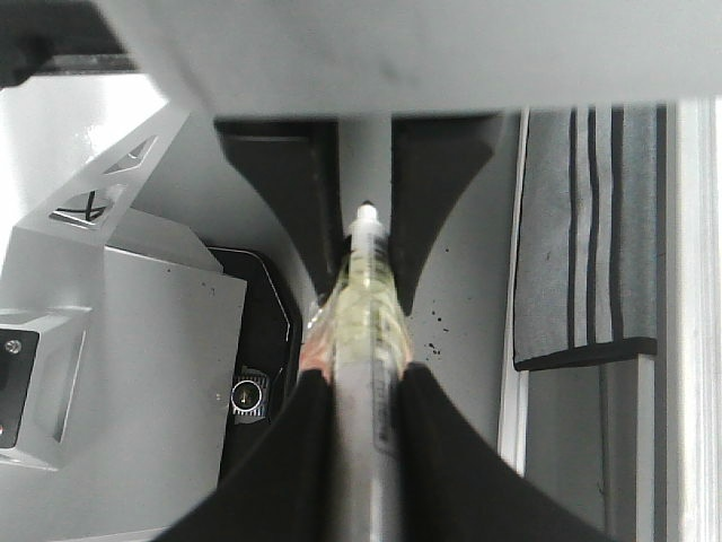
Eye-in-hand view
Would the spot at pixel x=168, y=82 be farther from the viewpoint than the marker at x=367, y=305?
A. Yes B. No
B. No
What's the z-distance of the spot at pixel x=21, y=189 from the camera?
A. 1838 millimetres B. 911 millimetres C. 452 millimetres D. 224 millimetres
C. 452 millimetres
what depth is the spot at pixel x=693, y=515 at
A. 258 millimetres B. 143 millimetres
A. 258 millimetres
